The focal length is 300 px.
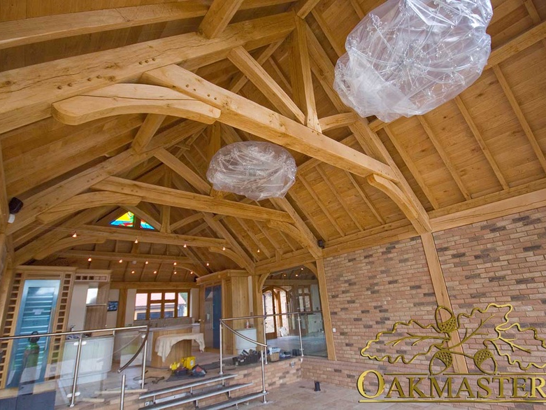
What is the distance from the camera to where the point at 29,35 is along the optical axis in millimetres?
2027

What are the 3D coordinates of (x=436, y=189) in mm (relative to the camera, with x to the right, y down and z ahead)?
(2886, -265, 5294)

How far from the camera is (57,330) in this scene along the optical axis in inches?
279

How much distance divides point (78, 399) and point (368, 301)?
5097 millimetres

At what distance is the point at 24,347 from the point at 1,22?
503 centimetres

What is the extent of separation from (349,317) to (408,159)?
353cm

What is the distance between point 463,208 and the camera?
16.7 ft

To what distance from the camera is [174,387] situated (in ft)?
15.9

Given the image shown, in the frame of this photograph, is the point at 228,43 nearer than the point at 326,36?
Yes

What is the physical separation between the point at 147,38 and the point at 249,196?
2.39 meters

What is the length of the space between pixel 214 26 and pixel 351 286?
5501mm

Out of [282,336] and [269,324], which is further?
[269,324]

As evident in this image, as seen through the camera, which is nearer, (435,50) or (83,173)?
(435,50)

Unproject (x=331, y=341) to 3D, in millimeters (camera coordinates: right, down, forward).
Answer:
(1301, 3009, 6666)

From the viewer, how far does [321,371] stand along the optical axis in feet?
21.5

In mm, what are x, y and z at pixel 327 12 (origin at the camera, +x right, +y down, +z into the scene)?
(769, -2712, 4242)

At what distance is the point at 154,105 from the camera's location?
2585 millimetres

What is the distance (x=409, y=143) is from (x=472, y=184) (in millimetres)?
1252

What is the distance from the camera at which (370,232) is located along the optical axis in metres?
6.37

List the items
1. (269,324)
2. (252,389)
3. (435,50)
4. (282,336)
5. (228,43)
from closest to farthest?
(435,50) < (228,43) < (252,389) < (282,336) < (269,324)

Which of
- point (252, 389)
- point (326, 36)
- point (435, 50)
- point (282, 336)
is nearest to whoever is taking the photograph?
point (435, 50)

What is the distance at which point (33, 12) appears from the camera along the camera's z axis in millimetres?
2086

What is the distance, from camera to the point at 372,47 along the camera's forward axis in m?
2.48
